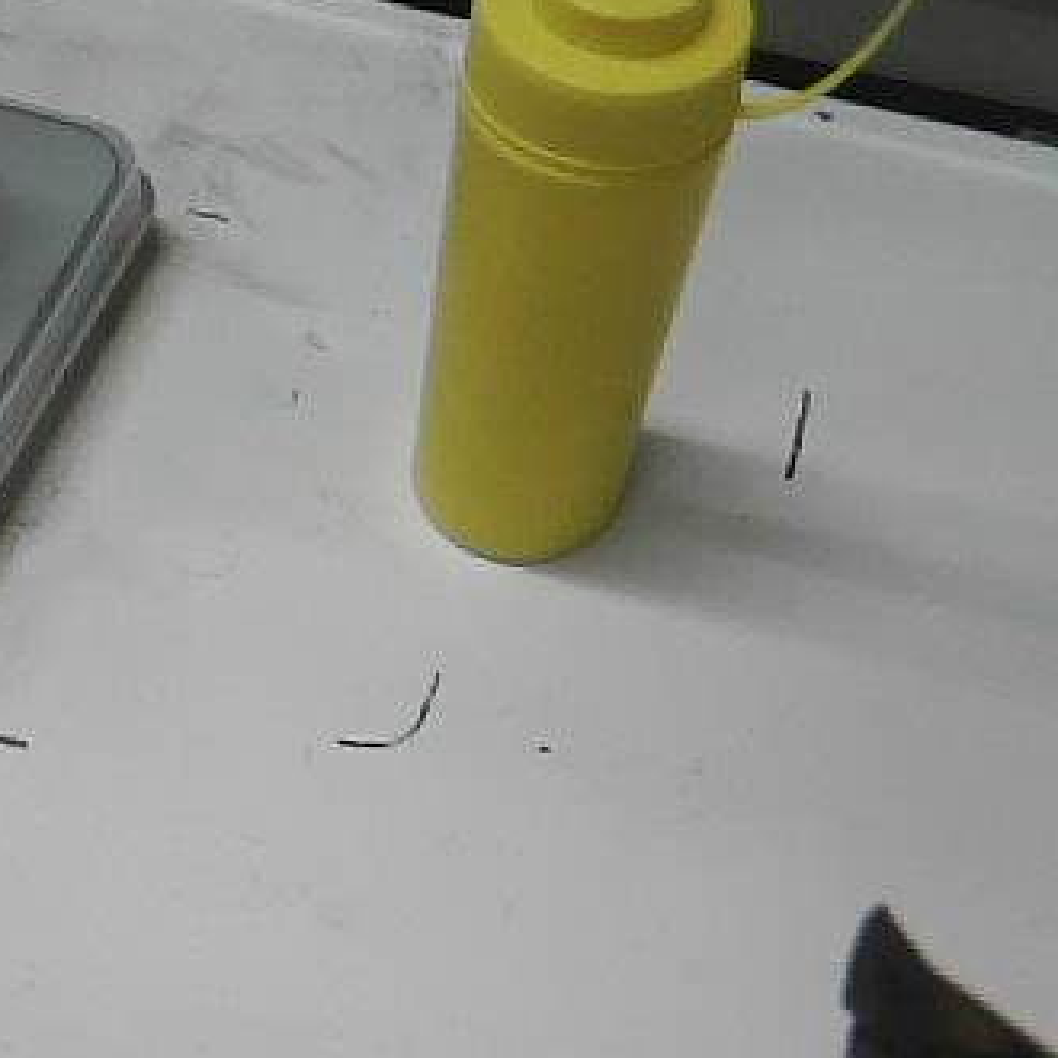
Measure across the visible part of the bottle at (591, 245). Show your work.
Actual size ≈ 5.7 cm
Opposite edges: (447, 223), (687, 261)
Size in the image = √((687 − 447)² + (261 − 223)²) = 243 px
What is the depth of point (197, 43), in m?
0.589
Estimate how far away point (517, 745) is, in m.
0.431
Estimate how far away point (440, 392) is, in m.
0.425
